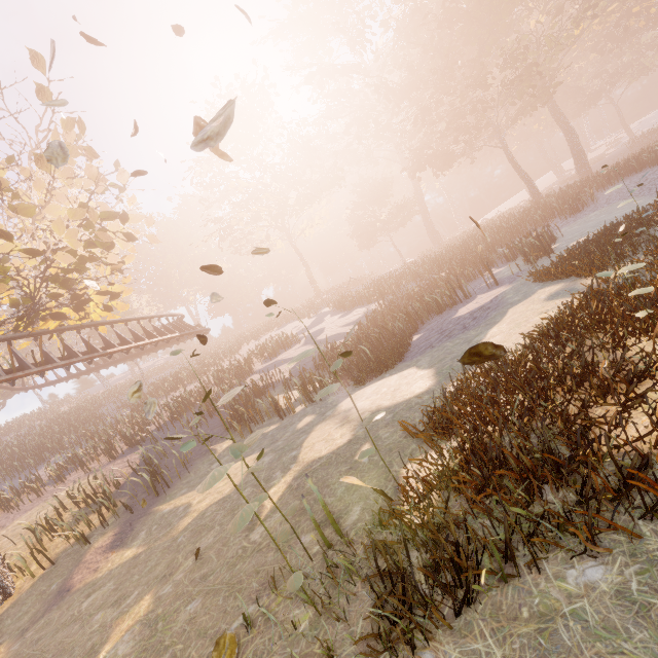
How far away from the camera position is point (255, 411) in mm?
15039

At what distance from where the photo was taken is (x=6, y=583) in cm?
971

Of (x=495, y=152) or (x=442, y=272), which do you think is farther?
(x=495, y=152)

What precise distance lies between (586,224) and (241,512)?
2229 cm

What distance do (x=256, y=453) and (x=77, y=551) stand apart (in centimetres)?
629

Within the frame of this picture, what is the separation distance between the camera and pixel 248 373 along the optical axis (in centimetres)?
2195

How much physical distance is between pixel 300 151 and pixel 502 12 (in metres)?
21.5

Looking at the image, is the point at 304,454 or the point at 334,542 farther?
the point at 304,454

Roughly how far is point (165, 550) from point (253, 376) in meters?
14.2

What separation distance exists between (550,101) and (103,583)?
54.2 meters

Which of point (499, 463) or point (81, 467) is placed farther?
point (81, 467)

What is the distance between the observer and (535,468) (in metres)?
3.35

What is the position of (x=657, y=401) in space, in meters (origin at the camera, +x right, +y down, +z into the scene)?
(3.28, 0.72, 3.29)

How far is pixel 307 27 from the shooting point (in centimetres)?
3959

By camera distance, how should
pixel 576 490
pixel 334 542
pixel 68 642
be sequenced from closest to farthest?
pixel 576 490
pixel 334 542
pixel 68 642

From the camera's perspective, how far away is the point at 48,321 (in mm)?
14102

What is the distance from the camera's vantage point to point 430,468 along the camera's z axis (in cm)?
431

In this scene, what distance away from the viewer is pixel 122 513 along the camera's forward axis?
11.5 metres

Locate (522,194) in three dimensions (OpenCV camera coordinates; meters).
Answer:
(46.20, -31.99, 78.44)

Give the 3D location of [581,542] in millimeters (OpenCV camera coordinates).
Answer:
(2050, 1733, 2672)

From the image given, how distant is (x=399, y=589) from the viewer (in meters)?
2.90

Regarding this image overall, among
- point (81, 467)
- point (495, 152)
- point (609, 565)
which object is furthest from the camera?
point (495, 152)

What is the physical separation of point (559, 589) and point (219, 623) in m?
3.96
